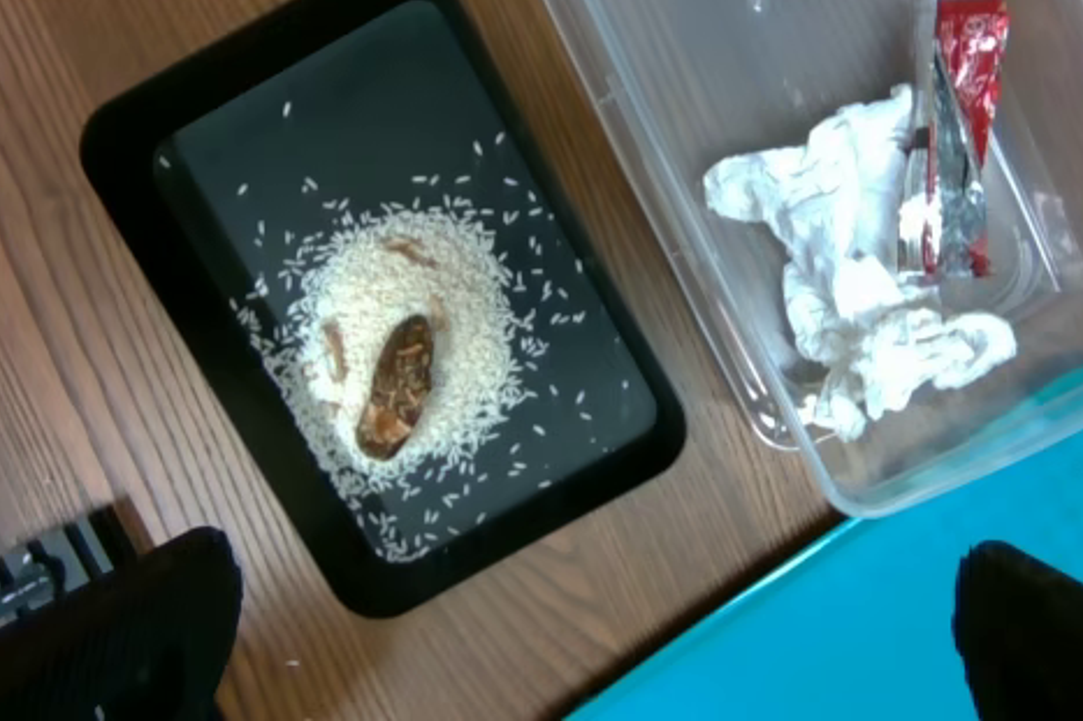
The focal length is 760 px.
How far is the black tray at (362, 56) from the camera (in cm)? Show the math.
Physical span: about 28.2 cm
Edge pixels: (241, 30), (524, 544)
Apparent span = sqrt((524 - 241)^2 + (544 - 30)^2) = 587 px
Depth = focal length * physical span / apparent span = 760 * 28.2 / 587 = 36.5 cm
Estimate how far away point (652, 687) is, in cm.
39.8
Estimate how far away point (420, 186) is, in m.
0.37
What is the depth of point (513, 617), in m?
0.40
